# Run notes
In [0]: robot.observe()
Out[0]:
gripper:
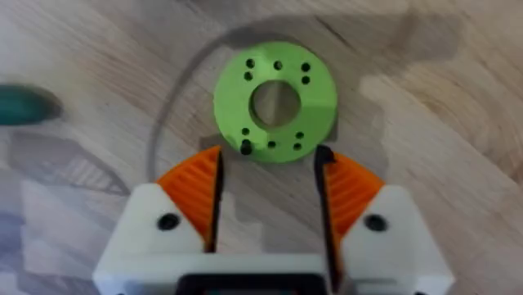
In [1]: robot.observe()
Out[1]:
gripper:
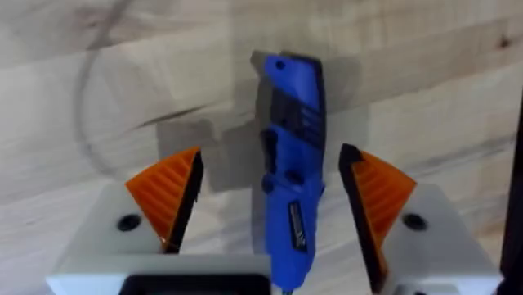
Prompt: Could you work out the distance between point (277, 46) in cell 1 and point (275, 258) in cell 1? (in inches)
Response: About 6.9 inches apart.

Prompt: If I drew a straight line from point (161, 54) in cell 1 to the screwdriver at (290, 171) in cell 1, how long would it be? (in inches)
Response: Just about 5.1 inches.

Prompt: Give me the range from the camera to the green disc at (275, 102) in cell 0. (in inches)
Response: The depth is 9.0 inches.

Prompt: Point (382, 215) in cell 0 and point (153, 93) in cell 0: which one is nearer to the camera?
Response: Going with point (382, 215) in cell 0.

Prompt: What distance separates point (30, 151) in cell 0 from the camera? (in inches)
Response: Roughly 9.8 inches.

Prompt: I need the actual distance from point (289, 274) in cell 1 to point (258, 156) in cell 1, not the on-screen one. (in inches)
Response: About 4.1 inches.

